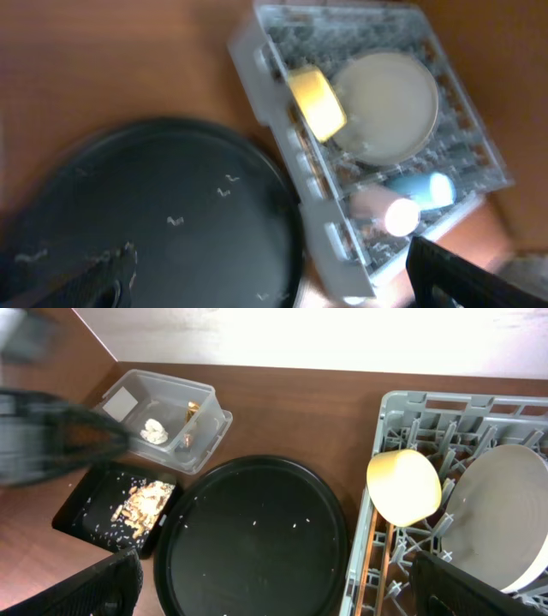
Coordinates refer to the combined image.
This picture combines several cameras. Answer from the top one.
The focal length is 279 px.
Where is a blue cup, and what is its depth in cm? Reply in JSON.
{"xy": [419, 189], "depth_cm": 46.9}
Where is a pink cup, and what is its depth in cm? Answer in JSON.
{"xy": [386, 211], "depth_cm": 41.3}
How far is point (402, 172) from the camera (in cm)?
55.7
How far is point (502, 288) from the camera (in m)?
0.061
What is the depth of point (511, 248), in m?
0.743
